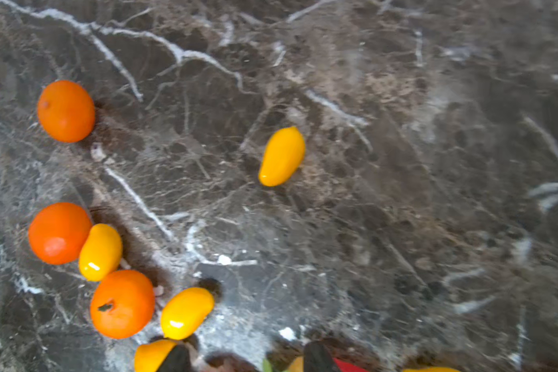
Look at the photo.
Where should a robot be, left or right of the small orange @ (65, 103), to push it away from the side edge of the picture it's nearest?
left
If I push the small orange @ (65, 103) from its left side, will it move toward the centre or away from the centre of the photo?
toward the centre
